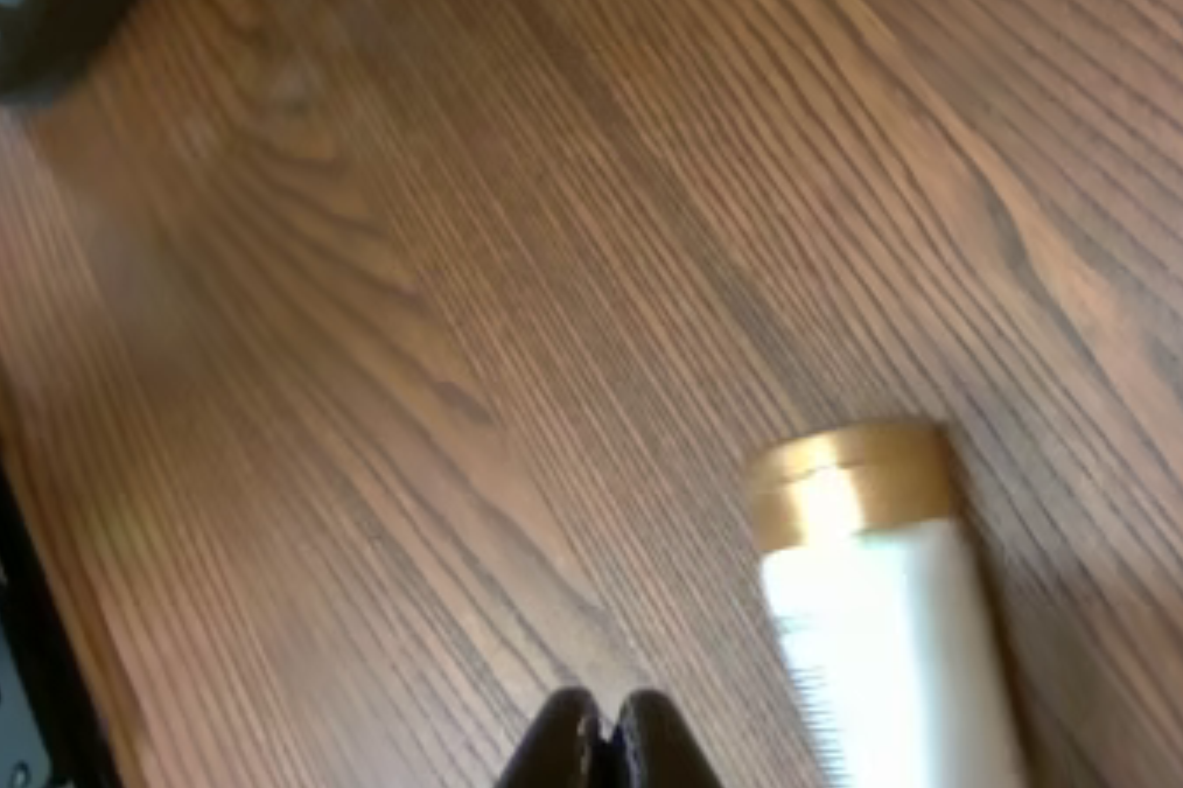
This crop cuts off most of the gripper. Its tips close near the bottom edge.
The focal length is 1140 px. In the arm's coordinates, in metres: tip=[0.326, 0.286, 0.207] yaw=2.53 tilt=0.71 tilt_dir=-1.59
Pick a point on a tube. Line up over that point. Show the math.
Tube: at (873, 586)
Going straight down, the gripper lands at: (957, 589)
Offset right in the image ≈ -0.016 m
Offset up in the image ≈ 0.001 m
Image right, in the arm's axes = (cos(yaw), sin(yaw)) = (cos(2.53), sin(2.53)) = (-0.819, 0.574)
Image up, in the arm's axes = (-sin(yaw), cos(yaw)) = (-0.574, -0.819)
Move = offset right * image right + offset up * image up = -0.016 * (-0.819, 0.574) + 0.001 * (-0.574, -0.819) = (0.013, -0.010) m
Goal = tip + move = (0.326, 0.286) + (0.013, -0.010) = (0.339, 0.276) m
Length of the move = sqrt(0.013^2 + (-0.010)^2) = 0.016 m
Lined up already (within 0.02 m)? 0.016 < 0.02, so yes
